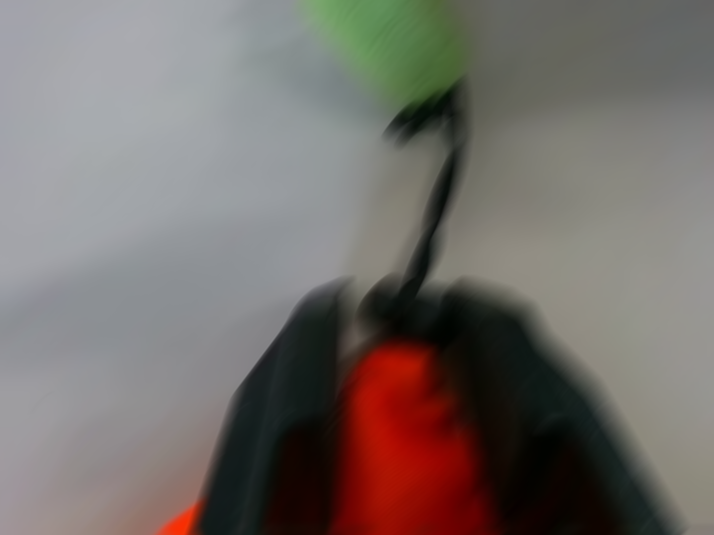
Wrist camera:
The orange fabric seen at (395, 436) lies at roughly 3.1in from the camera.
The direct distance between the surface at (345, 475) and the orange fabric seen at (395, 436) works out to 0.4in.
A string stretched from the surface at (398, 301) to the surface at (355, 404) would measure 1.0in.
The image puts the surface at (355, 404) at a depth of 3.4in.
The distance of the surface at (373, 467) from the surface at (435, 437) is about 0.5in.
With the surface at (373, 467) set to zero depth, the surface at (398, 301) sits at 0.9in.
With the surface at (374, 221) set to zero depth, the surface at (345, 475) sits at -1.6in.
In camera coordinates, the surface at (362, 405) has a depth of 3.4in.
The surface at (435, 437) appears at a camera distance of 3.2in.
